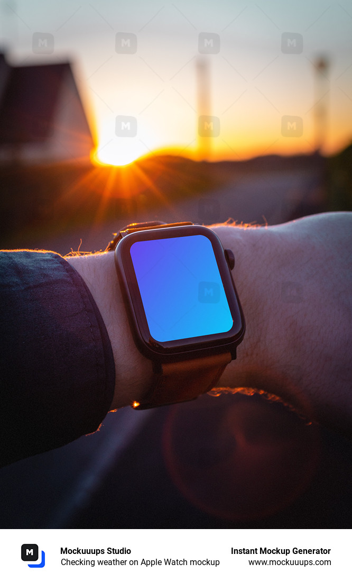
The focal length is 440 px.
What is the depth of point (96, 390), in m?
0.13
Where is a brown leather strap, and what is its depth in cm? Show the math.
Pixel: (184, 380)
Endpoints: (133, 406), (231, 358)
Apparent size = √((231 − 133)² + (406 − 358)²) = 109 px
True size ≈ 3.7 cm
Depth = focal length × true size ÷ apparent size = 440 × 3.7 ÷ 109 = 14.9 cm
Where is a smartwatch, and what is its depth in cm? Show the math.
Pixel: (178, 306)
Endpoints: (164, 223), (194, 398)
Apparent size = √((194 − 164)² + (398 − 223)²) = 178 px
True size ≈ 6.1 cm
Depth = focal length × true size ÷ apparent size = 440 × 6.1 ÷ 178 = 15.1 cm
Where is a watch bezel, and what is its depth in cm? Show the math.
Pixel: (138, 305)
Endpoints: (131, 233), (233, 357)
Apparent size = √((233 − 131)² + (357 − 233)²) = 161 px
True size ≈ 5.4 cm
Depth = focal length × true size ÷ apparent size = 440 × 5.4 ÷ 161 = 14.8 cm
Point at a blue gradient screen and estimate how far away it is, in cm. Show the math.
Pixel: (180, 288)
Endpoints: (157, 240), (205, 335)
Apparent size = √((205 − 157)² + (335 − 240)²) = 106 px
True size ≈ 3.7 cm
Depth = focal length × true size ÷ apparent size = 440 × 3.7 ÷ 106 = 15.4 cm
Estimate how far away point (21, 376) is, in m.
0.12
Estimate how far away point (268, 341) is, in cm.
16.5
